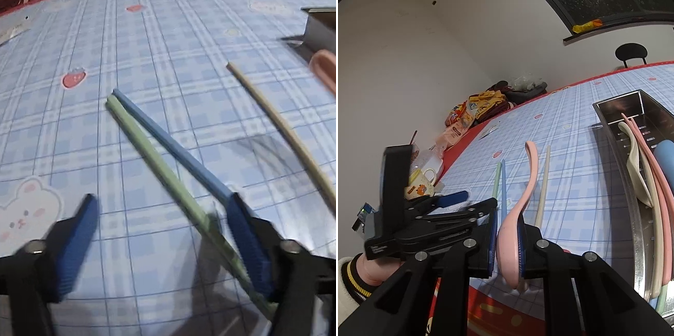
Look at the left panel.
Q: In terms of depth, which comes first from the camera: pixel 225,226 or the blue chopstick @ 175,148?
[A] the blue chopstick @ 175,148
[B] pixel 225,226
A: [B] pixel 225,226
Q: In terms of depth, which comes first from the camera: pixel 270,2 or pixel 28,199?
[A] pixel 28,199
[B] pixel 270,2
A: [A] pixel 28,199
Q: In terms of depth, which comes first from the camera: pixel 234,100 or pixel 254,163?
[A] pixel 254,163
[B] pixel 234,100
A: [A] pixel 254,163
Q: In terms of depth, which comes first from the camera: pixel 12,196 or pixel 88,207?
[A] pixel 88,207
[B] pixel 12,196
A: [A] pixel 88,207
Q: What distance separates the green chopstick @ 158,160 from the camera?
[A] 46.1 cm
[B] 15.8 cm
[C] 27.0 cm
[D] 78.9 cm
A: [B] 15.8 cm
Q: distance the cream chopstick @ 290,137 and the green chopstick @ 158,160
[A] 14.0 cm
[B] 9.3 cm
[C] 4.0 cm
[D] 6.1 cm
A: [B] 9.3 cm
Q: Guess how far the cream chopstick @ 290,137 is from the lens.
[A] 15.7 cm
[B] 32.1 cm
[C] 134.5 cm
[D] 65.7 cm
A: [A] 15.7 cm
